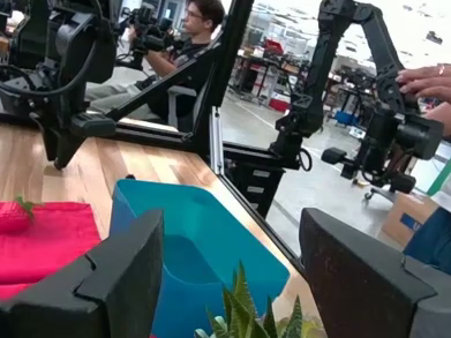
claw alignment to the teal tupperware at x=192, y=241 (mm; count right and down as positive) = (-28, +206)
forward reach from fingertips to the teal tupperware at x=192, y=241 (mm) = 324
